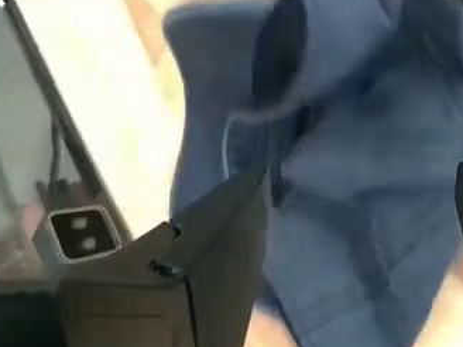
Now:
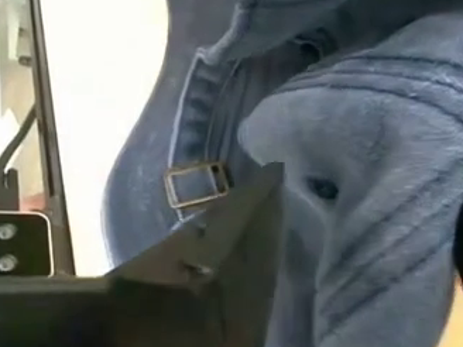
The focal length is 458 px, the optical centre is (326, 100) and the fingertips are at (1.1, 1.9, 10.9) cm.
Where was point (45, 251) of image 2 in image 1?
[107, 232]
